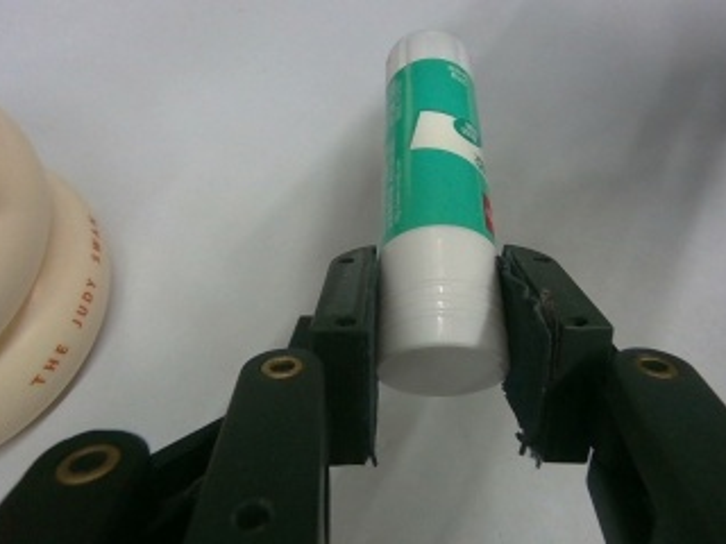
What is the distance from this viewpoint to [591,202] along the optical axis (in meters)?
0.18

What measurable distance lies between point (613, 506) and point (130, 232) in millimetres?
170

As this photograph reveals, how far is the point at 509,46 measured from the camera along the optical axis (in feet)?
0.72

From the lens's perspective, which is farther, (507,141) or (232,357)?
(507,141)

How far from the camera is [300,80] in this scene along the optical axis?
0.693 feet

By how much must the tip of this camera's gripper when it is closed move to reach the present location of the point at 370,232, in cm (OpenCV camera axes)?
(-1.3, -2.2, 6.3)

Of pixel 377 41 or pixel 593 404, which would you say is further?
pixel 377 41

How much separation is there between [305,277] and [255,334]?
25mm

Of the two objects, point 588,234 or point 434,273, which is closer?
point 434,273

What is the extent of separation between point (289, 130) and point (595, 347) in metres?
0.16

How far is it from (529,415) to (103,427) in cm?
12.9

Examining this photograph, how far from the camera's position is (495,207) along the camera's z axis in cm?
17.9

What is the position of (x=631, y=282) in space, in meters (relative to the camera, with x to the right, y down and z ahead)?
(0.093, 0.004, 0.164)

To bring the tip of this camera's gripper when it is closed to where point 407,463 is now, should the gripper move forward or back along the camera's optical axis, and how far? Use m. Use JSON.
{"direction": "forward", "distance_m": 0.028}

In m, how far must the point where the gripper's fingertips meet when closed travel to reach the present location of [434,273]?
0.03

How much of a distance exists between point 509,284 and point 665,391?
29 millimetres

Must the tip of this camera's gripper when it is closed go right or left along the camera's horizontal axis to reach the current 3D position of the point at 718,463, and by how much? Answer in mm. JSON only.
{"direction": "right", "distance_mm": 21}

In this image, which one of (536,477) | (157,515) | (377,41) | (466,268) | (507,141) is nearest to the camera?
(157,515)

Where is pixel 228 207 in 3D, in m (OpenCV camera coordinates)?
(-0.049, -0.024, 0.182)

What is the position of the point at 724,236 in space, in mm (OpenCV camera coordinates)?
(132, -13, 171)

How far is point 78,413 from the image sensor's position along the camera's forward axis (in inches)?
5.91

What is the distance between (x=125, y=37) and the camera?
22.6 cm

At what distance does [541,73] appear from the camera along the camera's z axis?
0.21m

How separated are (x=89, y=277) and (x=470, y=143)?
0.11 meters

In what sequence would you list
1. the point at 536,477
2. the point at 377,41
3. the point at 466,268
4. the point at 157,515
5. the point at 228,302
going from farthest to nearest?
the point at 377,41, the point at 228,302, the point at 536,477, the point at 466,268, the point at 157,515

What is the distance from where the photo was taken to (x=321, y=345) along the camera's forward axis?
7.0cm

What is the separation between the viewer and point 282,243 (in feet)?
0.57
